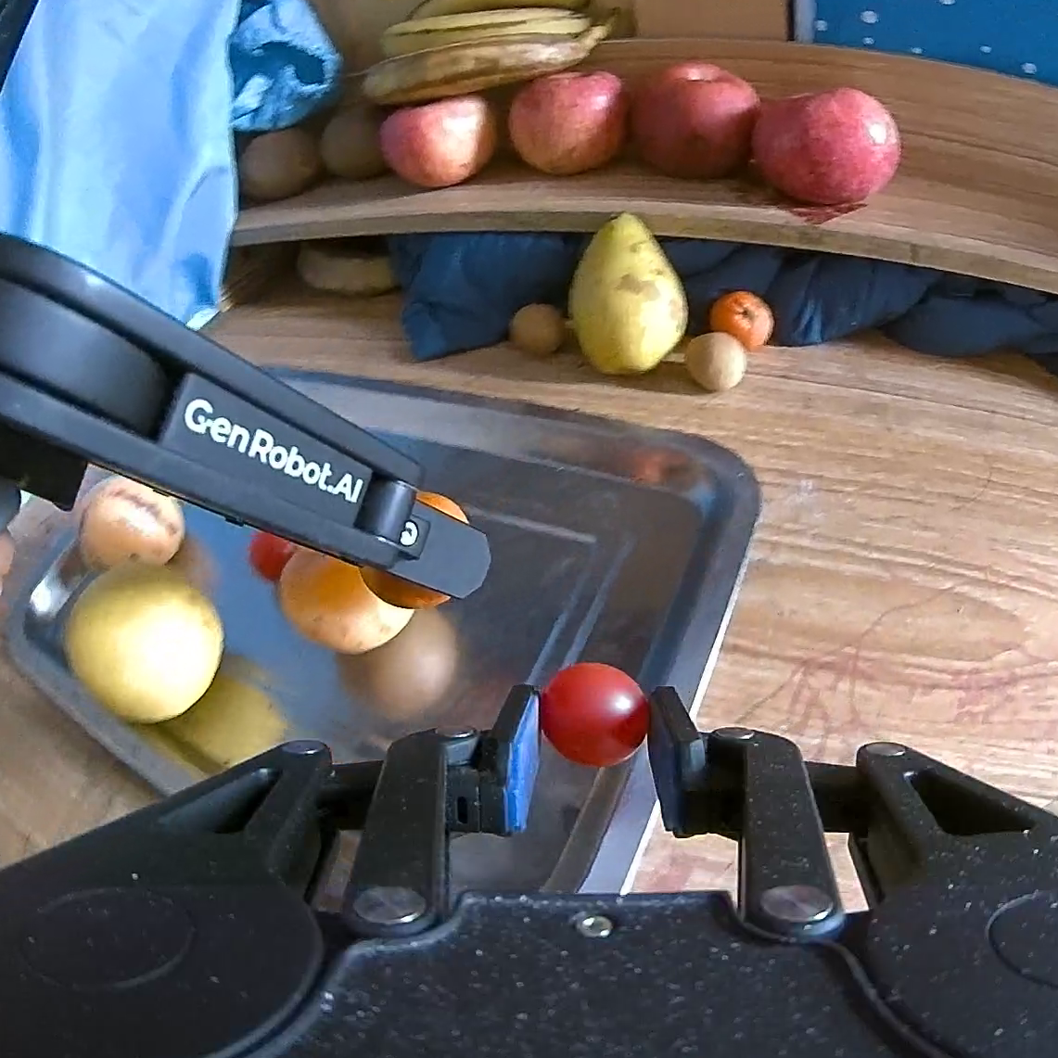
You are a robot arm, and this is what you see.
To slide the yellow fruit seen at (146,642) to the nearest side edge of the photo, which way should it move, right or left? left
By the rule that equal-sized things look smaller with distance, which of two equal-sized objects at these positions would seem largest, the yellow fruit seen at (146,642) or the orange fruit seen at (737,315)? the yellow fruit
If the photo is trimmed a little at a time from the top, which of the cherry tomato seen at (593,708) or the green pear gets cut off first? the green pear
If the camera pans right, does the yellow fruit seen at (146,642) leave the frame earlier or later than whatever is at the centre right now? earlier
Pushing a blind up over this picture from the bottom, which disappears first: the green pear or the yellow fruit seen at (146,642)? the yellow fruit
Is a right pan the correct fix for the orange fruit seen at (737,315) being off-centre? yes
